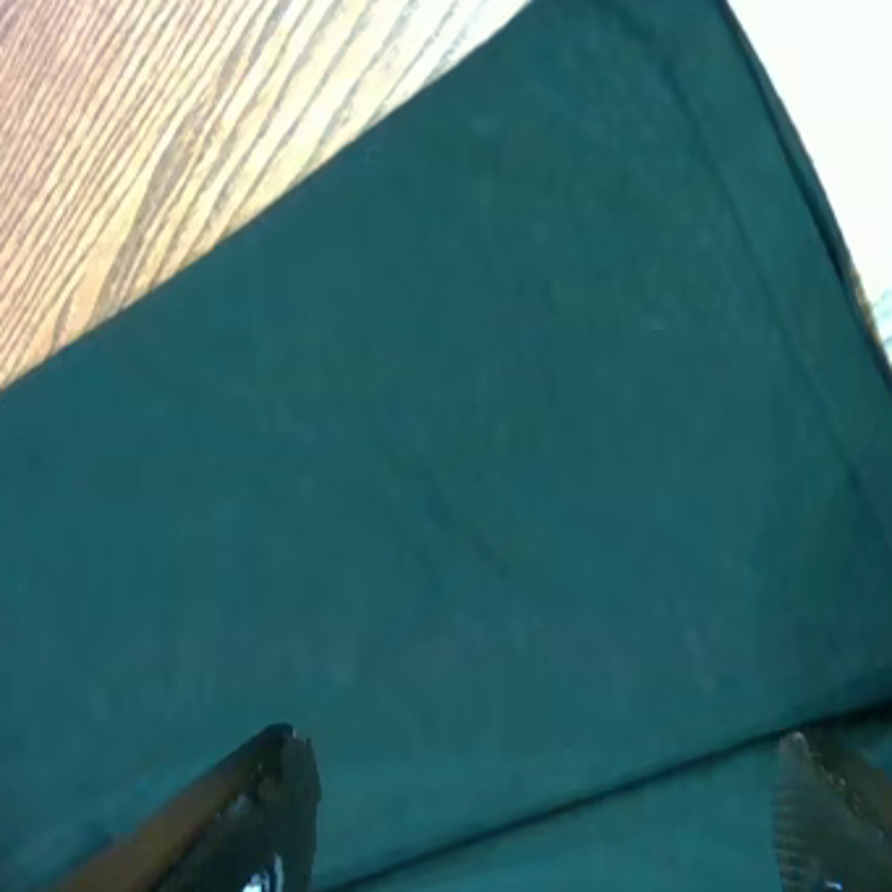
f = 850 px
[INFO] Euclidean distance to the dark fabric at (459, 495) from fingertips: 0.196 meters
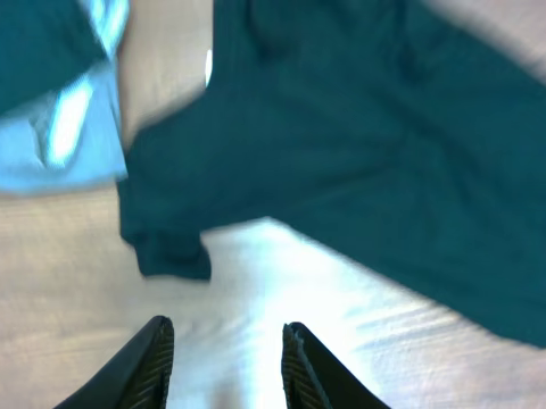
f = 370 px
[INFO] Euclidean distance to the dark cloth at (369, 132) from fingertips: 0.393 meters
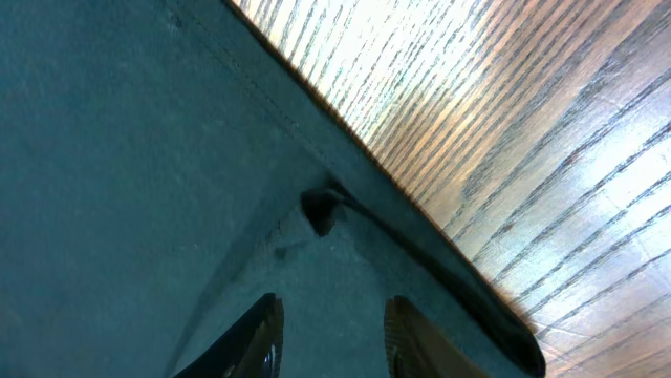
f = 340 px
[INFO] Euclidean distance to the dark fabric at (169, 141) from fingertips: 0.114 meters
